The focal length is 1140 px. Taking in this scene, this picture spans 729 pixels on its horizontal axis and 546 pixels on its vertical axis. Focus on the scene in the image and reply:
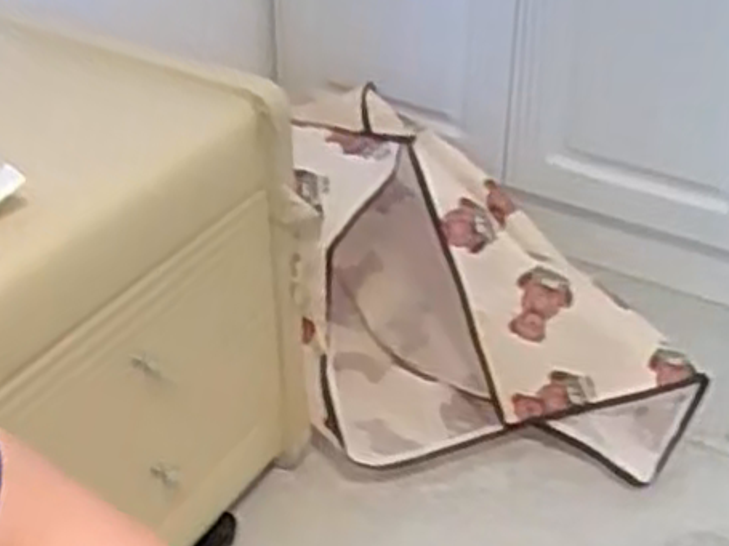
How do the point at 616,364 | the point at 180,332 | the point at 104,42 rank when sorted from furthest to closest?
the point at 616,364 > the point at 104,42 > the point at 180,332

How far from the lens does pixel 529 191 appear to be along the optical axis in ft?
5.486

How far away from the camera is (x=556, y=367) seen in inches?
52.24

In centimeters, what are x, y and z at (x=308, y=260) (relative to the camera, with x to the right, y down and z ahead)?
(-5.7, -1.3, 118.2)

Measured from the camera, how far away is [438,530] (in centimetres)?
132.3

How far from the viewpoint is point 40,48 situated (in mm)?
1197

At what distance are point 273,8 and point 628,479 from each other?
3.208ft

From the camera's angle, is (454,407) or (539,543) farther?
(454,407)

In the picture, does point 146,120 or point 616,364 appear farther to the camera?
point 616,364

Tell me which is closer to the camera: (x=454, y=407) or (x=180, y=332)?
(x=180, y=332)

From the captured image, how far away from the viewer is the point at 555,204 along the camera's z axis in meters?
1.660

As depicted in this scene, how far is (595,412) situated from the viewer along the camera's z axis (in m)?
1.335

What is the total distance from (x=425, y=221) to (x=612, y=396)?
0.317 metres

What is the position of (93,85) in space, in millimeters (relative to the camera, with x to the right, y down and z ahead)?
(-268, -186, 1156)

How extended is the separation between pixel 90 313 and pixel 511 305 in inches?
19.51

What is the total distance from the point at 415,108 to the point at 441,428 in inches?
20.00

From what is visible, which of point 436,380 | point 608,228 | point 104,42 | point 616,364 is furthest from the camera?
point 608,228

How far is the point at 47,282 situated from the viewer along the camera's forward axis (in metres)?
1.047

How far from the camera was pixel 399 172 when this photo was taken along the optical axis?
143.8 cm

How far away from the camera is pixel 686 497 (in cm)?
131.1

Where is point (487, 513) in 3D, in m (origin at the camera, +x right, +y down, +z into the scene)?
(0.142, 0.276, 1.307)

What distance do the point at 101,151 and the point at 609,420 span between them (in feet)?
2.140

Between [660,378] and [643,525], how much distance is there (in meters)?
0.170
